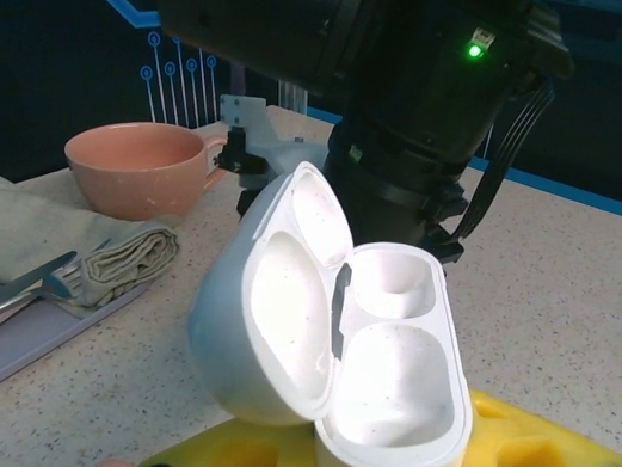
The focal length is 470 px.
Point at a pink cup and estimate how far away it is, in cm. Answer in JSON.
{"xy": [137, 171], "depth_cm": 38.3}
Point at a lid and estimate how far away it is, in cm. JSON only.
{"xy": [273, 379], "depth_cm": 4.8}
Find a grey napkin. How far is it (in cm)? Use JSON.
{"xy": [39, 229], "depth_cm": 38.6}
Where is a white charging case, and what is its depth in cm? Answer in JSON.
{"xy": [376, 379], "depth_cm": 6.8}
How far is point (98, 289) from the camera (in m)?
0.323
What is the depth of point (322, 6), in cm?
14.3
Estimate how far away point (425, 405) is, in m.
0.064
